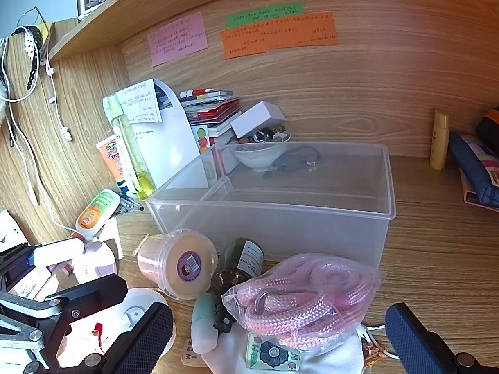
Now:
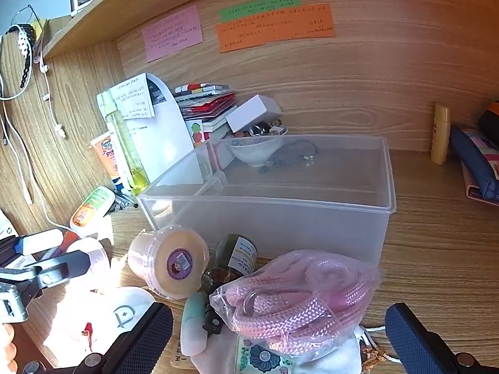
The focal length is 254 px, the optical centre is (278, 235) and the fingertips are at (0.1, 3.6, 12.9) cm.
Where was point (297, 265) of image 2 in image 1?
[303, 268]
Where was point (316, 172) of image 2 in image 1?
[318, 177]
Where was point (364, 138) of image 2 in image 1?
[365, 145]
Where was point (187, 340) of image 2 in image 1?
[198, 339]
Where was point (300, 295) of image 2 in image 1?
[307, 295]
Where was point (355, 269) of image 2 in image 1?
[357, 272]
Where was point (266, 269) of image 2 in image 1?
[273, 272]
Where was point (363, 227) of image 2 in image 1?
[364, 232]
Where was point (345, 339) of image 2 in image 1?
[349, 336]
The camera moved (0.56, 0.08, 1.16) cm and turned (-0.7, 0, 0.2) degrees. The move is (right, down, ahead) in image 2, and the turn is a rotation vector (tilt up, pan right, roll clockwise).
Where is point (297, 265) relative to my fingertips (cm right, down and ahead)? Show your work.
In image 1: (303, 268)
Lens distortion: small
Corrected for the turn = (303, 268) rotated by (0.7, 0, -0.2) degrees = (303, 265)
Shift in x = 303 − 297 = 6 px, too small to triangulate
Depth by eye ≈ 18.1 cm
Right of the camera = (x − centre x) × depth / focal length = (297 − 278) × 18.1 / 254 = 1.4 cm
Down from the camera = (y − centre y) × depth / focal length = (265 − 235) × 18.1 / 254 = 2.1 cm
Offset = (right, down, depth) − fingertips = (1.4, 2.1, 18.1) − (0.1, 3.6, 12.9) = (1.3, -1.5, 5.2) cm
Would closing now pinch that exact spot? no
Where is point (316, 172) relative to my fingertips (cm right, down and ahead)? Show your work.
In image 1: (318, 177)
Lens distortion: small
Corrected for the turn = (318, 177) rotated by (0.7, 0, -0.2) degrees = (318, 174)
Shift in x = 318 − 316 = 2 px, too small to triangulate
Depth by eye ≈ 33.6 cm
Right of the camera ≈ 5.2 cm
Down from the camera ≈ -8.6 cm
Offset = (right, down, depth) − fingertips = (5.2, -8.6, 33.6) − (0.1, 3.6, 12.9) = (5.1, -12.2, 20.7) cm
Would closing now pinch that exact spot? no
